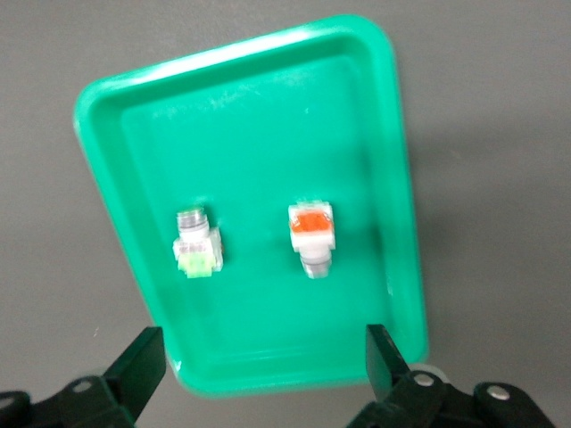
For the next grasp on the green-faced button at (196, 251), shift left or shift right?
Going by the photo, left.
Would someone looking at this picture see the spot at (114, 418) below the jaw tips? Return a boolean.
True.
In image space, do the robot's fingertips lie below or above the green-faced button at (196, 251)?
The robot's fingertips appear below the green-faced button at (196, 251) in the picture.
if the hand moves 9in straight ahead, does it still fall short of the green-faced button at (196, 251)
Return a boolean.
False
